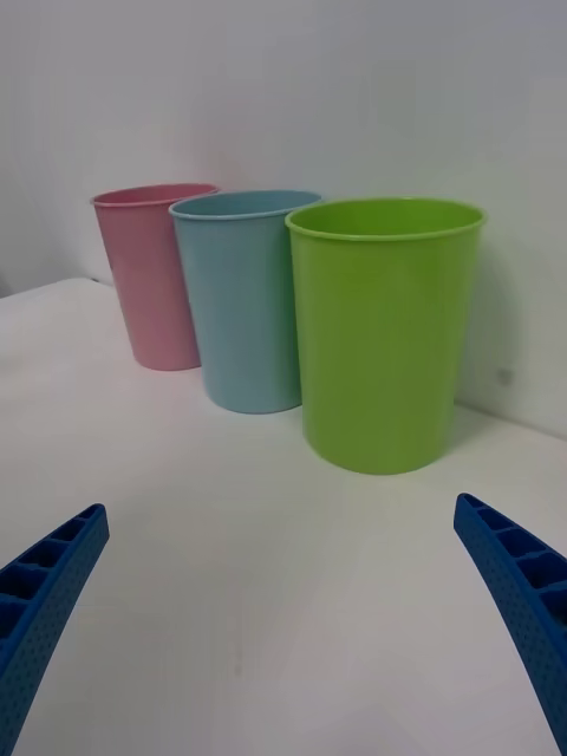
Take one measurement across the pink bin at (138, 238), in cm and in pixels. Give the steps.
Real span ≈ 26.7 cm
Edge pixels: (154, 186), (162, 369)
Span in pixels = √((162 - 154)² + (369 - 186)²) = 183 px
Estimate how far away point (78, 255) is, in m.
1.012
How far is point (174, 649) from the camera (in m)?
0.302
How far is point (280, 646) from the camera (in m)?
0.300
